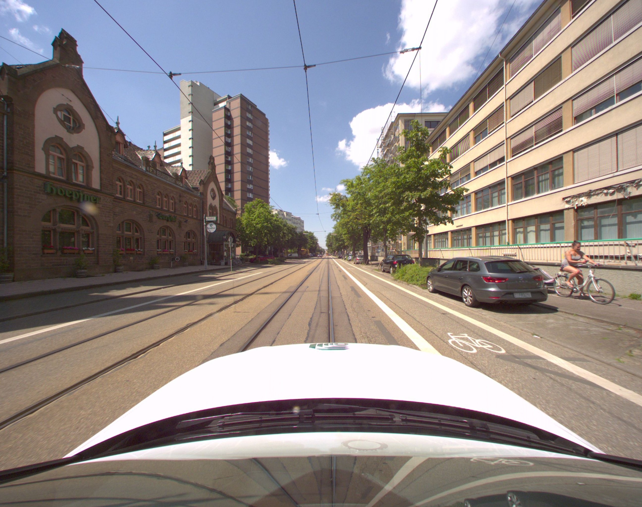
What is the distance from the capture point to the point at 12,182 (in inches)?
441

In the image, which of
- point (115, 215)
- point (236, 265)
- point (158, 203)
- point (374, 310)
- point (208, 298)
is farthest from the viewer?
point (236, 265)

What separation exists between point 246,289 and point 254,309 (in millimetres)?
4250

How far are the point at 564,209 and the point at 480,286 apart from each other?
1865 centimetres

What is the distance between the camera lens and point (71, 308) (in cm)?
762

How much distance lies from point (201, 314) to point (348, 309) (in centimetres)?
378

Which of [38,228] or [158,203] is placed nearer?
[38,228]

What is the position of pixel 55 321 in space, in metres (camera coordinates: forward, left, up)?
(5.91, 6.65, -1.68)

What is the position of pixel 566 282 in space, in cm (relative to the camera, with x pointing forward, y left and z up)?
(749, -750, -93)

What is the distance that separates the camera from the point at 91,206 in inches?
584

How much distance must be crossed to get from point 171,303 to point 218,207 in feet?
90.8

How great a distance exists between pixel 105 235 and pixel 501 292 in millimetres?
21327

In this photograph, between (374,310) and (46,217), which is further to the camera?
(46,217)

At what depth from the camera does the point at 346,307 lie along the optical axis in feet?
21.9

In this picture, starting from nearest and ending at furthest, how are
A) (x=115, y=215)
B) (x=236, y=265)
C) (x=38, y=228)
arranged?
1. (x=38, y=228)
2. (x=115, y=215)
3. (x=236, y=265)

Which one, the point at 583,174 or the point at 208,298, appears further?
the point at 583,174

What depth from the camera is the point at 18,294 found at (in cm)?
857

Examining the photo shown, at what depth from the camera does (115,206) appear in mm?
16952

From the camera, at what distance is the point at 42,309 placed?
7130 millimetres

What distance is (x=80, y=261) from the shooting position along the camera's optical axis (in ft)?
44.7

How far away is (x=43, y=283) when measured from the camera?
439 inches

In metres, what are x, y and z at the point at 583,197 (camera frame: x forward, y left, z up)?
(16.85, -18.14, 3.77)

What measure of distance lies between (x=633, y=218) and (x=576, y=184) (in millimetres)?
3924
